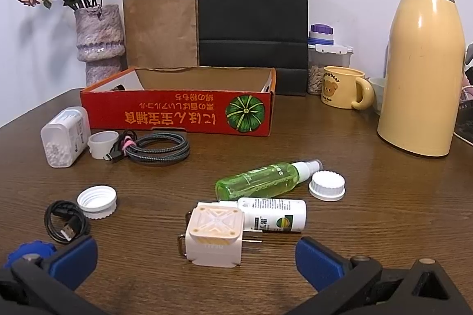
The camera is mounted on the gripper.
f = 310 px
1. Suppose the picture is drawn on a screen starting at its top row. Which shows up first, the yellow thermos or the white bottle at pixel x=272, y=214?
The yellow thermos
2. If the photo were rotated 90 degrees counterclockwise, would the white cap at pixel x=327, y=185 appear above or below the yellow thermos?
Below
3. After mirroring the image left-to-right, would the cream plug adapter sit to the right or left of the white cap at pixel x=327, y=185?
Right
4. Sorting by position in the frame with the lowest in the image listed first, which of the cream plug adapter or the green spray bottle at pixel x=264, y=179 comes first?
The cream plug adapter
5. Suppose a toss meant for the yellow thermos hit the green spray bottle at pixel x=264, y=179 instead. Did it go wide to the right or left of the target, as seen by the camera?
Left
6. In standard image coordinates, is the x value of the bear mug less than half the image width?
No
